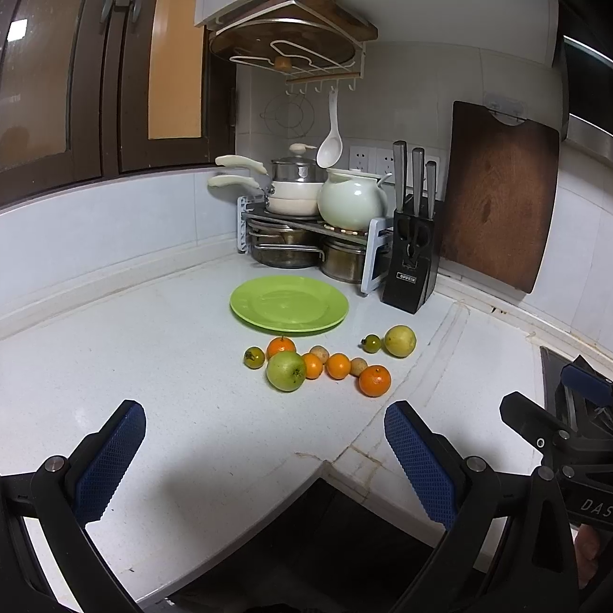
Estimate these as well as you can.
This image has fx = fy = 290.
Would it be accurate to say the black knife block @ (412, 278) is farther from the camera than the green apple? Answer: yes
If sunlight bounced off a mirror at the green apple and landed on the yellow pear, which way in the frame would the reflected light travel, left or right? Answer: right
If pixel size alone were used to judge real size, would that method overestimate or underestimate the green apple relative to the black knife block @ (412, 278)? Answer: overestimate
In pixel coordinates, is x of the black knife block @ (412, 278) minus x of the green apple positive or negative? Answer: positive
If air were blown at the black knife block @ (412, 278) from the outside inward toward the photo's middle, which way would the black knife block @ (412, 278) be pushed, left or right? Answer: left
